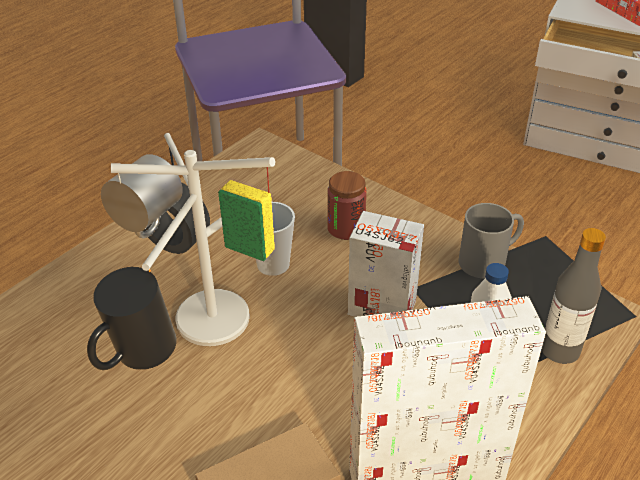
What's the distance to the mug seen at 486,243 from the camera position?
1. 1.83 m 2. 0.90 m 3. 1.28 m
3. 1.28 m
What's the depth to the sponge seen at 247,220?
1. 1.04 m 2. 2.17 m
1. 1.04 m
Of pixel 278,227 and pixel 174,76, which has the smaller depth?
1. pixel 174,76 2. pixel 278,227
2. pixel 278,227
Estimate the camera's range to pixel 617,379.
1. 4.56 m 2. 2.07 m
2. 2.07 m
how far is it the mug seen at 486,243 to pixel 462,47
1. 2.32 m 2. 4.88 m
1. 2.32 m
Please report the distance between the lens and pixel 462,47.
1. 3.42 m 2. 5.13 m 3. 7.69 m 4. 2.28 m
1. 3.42 m
